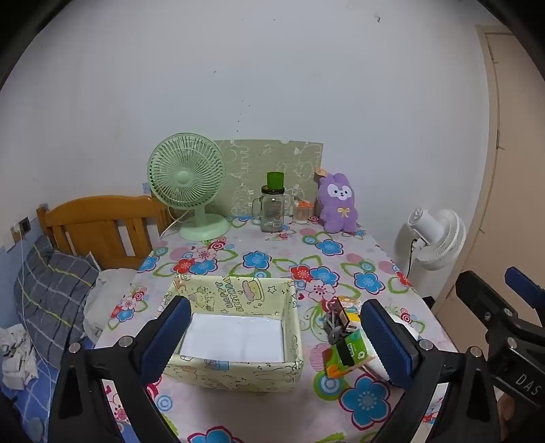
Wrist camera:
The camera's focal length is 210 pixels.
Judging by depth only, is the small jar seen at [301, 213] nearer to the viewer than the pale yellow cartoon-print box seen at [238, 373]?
No
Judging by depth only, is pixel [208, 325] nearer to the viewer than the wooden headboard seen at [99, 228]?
Yes
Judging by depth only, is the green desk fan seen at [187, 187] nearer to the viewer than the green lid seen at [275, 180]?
Yes
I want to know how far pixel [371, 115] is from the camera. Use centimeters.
62.9
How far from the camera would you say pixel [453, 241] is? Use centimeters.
59.2
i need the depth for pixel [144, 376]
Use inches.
2.1
